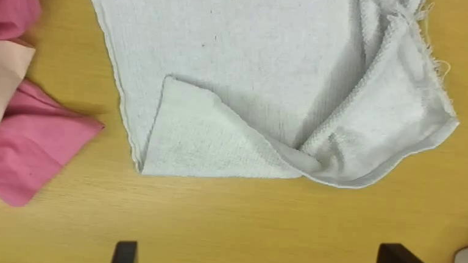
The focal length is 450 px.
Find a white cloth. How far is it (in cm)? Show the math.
Position in the image: (273, 64)
Endpoints: (116, 80), (439, 80)
Size in the image = 439 - 116 = 323 px
Actual size: about 35.9 cm
Depth = focal length * actual size / size in the image = 450 * 35.9 / 323 = 50.0 cm
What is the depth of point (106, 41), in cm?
47.6
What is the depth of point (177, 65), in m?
0.500
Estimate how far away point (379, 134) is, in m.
0.540
